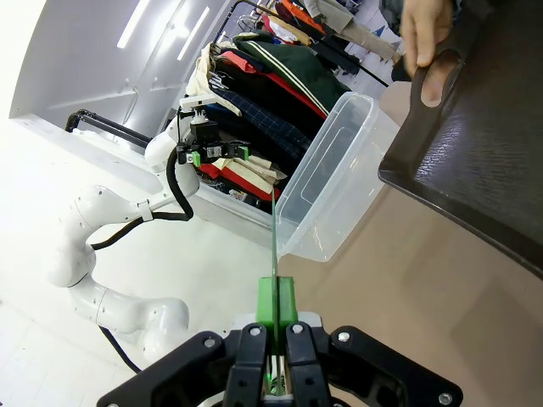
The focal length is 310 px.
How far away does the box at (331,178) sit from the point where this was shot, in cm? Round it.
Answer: About 48cm
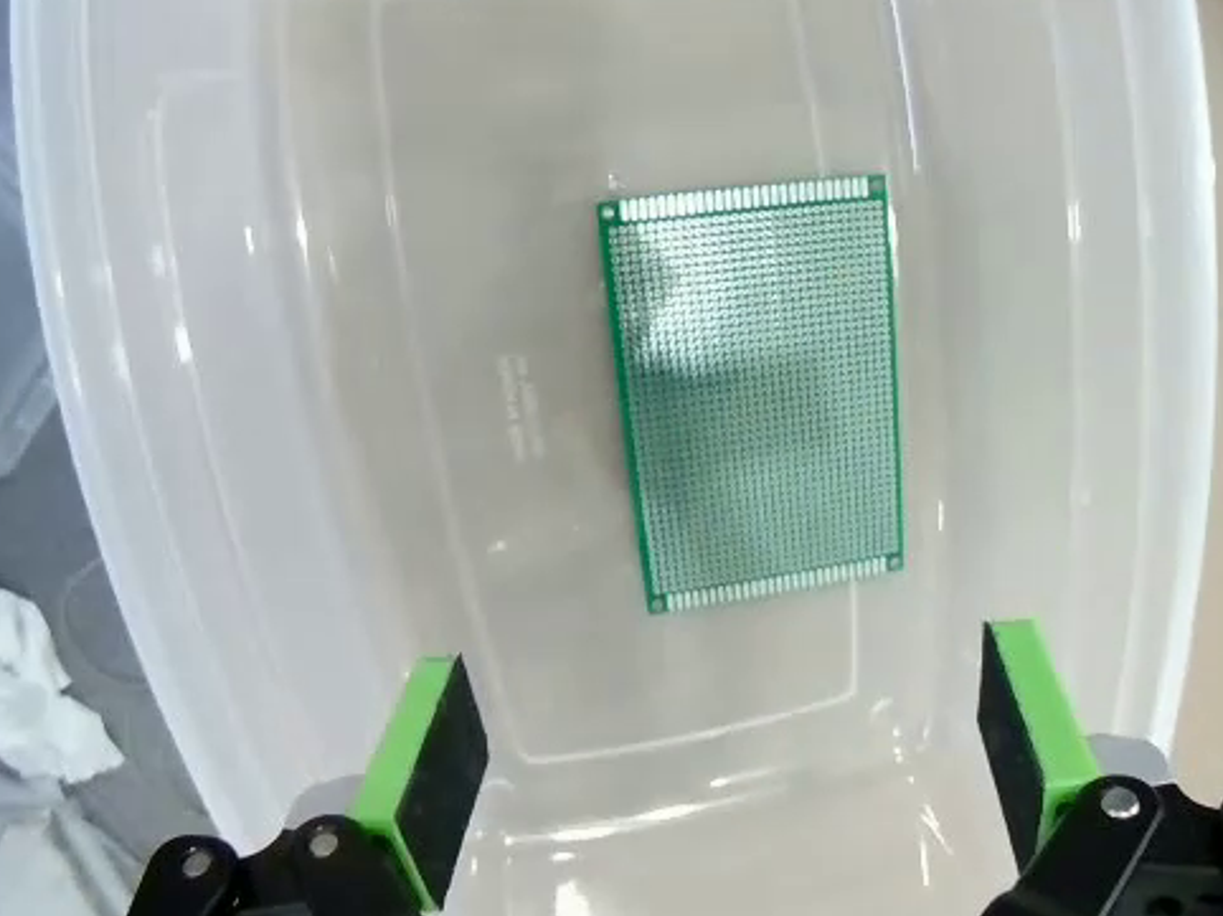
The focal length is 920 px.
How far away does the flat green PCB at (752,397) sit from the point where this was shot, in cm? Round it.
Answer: About 26cm
